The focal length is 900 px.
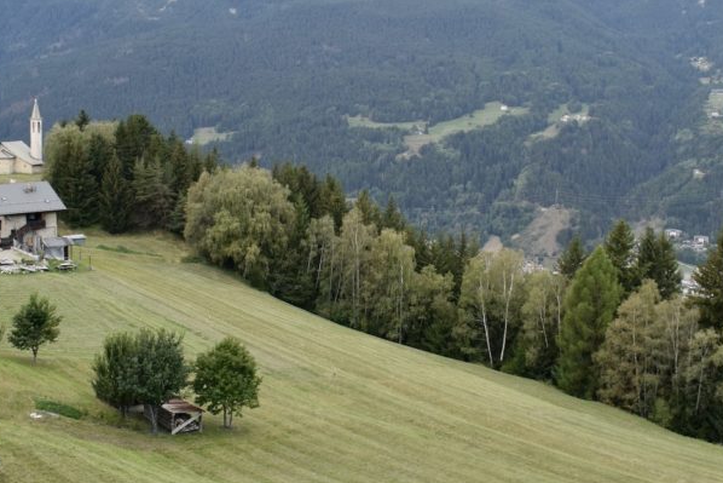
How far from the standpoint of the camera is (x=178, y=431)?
3746 cm

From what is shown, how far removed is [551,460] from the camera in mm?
42770

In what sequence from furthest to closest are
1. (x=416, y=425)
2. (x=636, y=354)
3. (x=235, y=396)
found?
1. (x=636, y=354)
2. (x=416, y=425)
3. (x=235, y=396)

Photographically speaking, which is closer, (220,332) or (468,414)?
(468,414)

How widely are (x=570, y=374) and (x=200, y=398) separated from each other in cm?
4086

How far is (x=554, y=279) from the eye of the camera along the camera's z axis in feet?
263

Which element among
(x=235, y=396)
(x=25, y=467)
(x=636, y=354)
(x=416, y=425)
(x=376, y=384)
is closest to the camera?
(x=25, y=467)

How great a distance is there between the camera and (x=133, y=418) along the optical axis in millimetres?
38350

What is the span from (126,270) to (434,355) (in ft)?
88.7

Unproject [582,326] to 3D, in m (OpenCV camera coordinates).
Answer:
(17.34, 6.61, 71.43)

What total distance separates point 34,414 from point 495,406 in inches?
1108

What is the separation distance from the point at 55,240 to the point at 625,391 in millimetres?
49457

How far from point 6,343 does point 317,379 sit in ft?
56.4

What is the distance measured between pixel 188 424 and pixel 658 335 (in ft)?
136

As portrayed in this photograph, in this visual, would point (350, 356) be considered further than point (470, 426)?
Yes

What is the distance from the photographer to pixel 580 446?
47275mm

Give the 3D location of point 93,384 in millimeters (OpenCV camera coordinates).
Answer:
(-11304, 5996, 38197)

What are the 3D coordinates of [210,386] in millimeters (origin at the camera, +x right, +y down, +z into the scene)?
(-6373, 6111, 38367)

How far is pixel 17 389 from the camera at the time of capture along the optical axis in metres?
37.0

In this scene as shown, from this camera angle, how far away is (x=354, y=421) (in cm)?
4401

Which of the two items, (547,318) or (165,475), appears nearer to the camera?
(165,475)

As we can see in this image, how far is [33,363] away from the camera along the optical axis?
4336cm

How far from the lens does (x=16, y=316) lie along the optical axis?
142 ft
